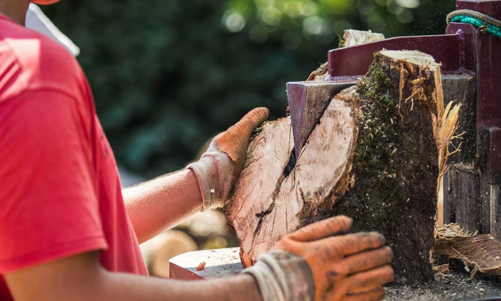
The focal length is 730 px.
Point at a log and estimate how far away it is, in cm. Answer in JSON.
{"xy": [354, 166], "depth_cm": 99.1}
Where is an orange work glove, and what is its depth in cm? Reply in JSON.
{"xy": [225, 159], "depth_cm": 120.2}
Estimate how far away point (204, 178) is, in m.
1.199
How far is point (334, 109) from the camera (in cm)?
102.7
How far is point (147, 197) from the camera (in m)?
1.182
